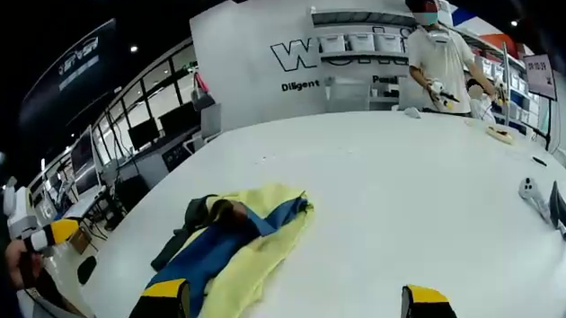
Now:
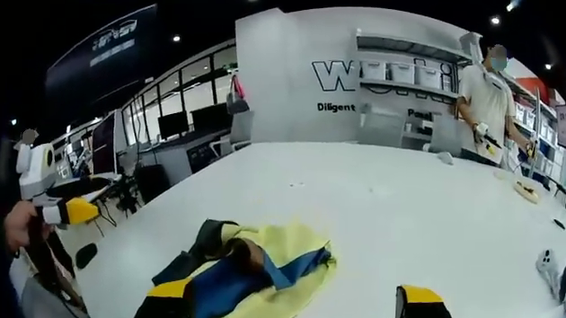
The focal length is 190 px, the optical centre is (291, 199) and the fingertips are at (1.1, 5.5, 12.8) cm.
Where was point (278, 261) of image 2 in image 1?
[261, 213]
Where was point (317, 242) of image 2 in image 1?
[293, 193]
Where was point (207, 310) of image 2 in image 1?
[202, 271]
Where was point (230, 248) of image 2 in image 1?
[216, 214]
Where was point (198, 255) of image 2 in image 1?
[189, 227]
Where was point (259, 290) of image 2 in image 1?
[247, 243]
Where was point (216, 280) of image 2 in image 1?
[208, 242]
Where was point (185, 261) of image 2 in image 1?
[178, 236]
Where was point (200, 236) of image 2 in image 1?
[188, 214]
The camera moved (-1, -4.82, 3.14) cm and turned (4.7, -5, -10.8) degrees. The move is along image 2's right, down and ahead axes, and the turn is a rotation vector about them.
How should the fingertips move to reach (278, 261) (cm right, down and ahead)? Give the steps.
In image 1: (261, 213)
Lens distortion: small
Corrected for the turn = (261, 213) rotated by (-4.7, 5, 10.8) degrees = (274, 224)
Disparity in y = 224 − 261 = -37 px
Pixels from centre = 224 − 199 = 25 px
Depth = (focal length × move down − pixels from centre × move ahead) / disparity = (190 × (-4.82) − 25 × 3.14) / (-37) = (-915.8 − 78.5) / (-37) = -994.3 / (-37) = 26.9 cm
Right of the camera ≈ -1.8 cm
Down from the camera ≈ 9.1 cm
From the fingertips = (right, down, depth) − fingertips = (-1.8, 9.1, 26.9) − (1.1, 5.5, 12.8) = (-2.9, 3.6, 14.1) cm
Between the fingers? no
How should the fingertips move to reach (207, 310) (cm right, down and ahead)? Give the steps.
In image 1: (202, 271)
Lens distortion: too large to triangulate
Depth by eye ≈ 19.0 cm
Right of the camera ≈ -10.5 cm
Down from the camera ≈ 13.7 cm
From the fingertips = (right, down, depth) − fingertips = (-10.5, 13.7, 19.0) − (1.1, 5.5, 12.8) = (-11.6, 8.2, 6.2) cm
Between the fingers? no
